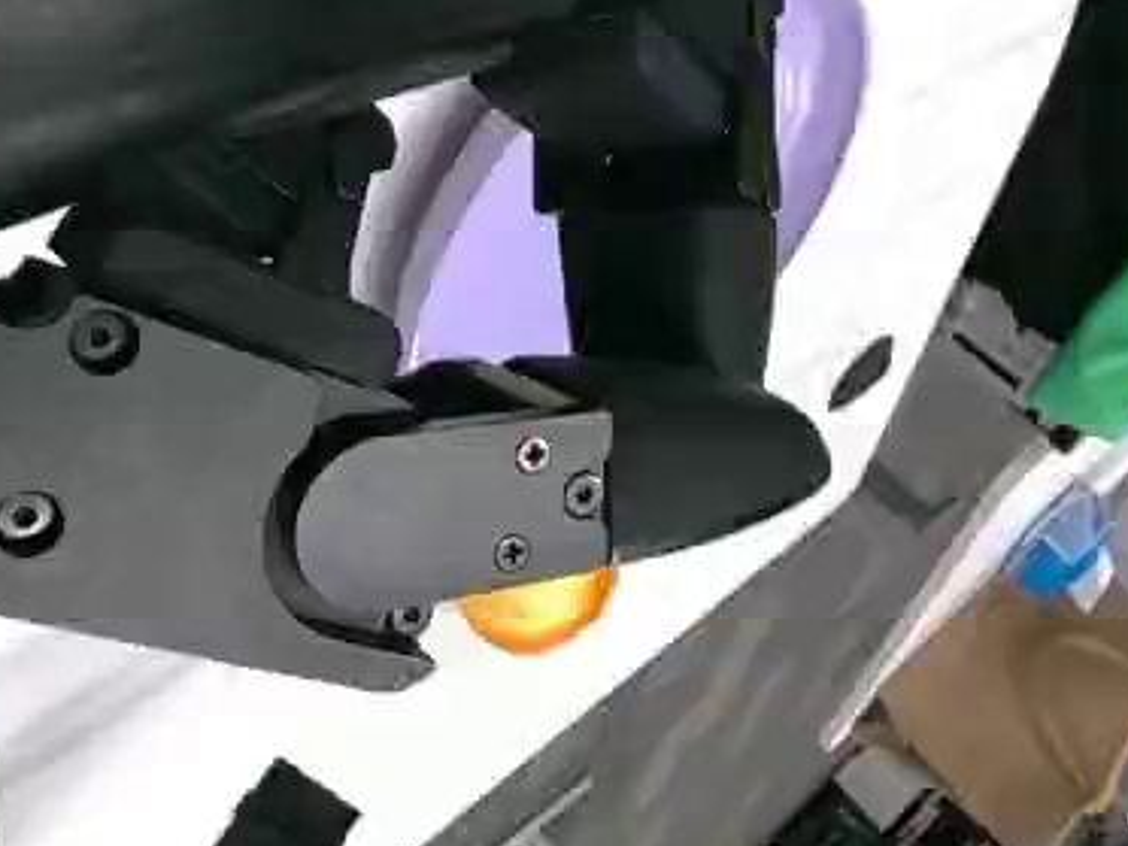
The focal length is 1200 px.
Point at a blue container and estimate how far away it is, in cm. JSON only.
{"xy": [1059, 550], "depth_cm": 120.7}
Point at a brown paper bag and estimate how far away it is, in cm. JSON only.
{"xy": [1044, 711], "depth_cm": 121.4}
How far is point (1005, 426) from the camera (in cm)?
111.0
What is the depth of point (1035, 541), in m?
1.235
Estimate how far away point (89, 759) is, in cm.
36.8
